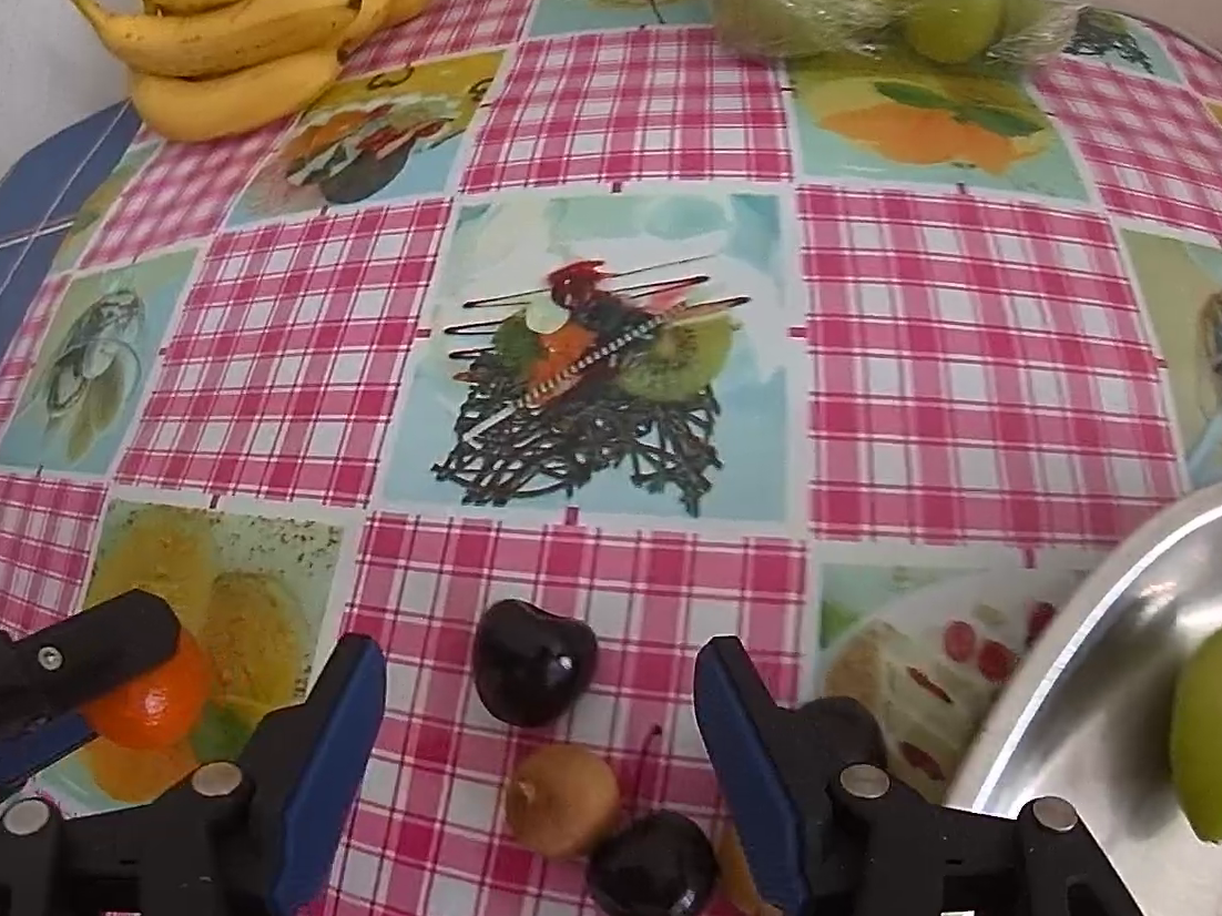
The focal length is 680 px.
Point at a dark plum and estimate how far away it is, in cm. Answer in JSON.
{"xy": [529, 654], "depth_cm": 14.7}
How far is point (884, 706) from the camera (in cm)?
13.9
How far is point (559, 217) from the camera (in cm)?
22.8
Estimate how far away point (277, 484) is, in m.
0.212
